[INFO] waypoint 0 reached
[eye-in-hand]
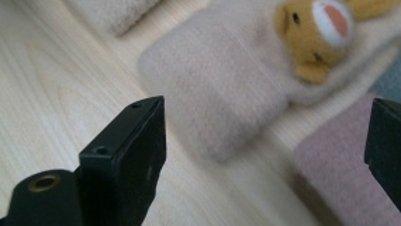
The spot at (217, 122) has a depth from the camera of 149 mm.
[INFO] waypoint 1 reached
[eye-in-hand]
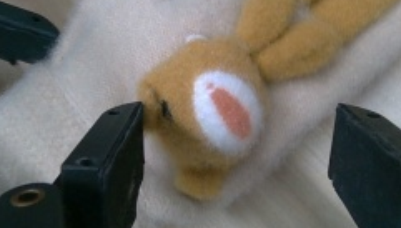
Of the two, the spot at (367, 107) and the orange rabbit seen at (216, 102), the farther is the spot at (367, 107).
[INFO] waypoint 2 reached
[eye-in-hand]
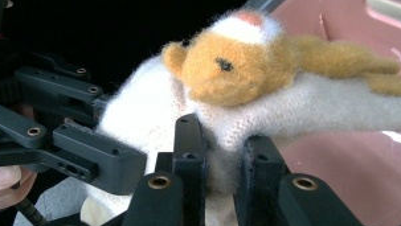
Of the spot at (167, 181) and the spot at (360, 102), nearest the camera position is the spot at (167, 181).
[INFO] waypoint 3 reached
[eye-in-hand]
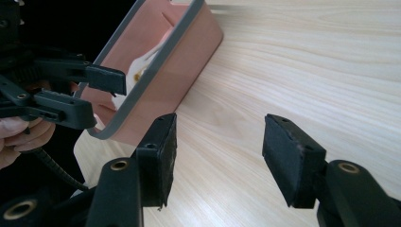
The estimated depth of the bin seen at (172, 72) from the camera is 303 mm.
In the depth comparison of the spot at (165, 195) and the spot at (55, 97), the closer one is the spot at (165, 195).
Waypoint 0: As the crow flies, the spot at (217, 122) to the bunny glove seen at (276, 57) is 46 mm.
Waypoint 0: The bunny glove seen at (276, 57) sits 153 mm from the camera.
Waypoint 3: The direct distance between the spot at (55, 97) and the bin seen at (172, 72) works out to 173 mm.
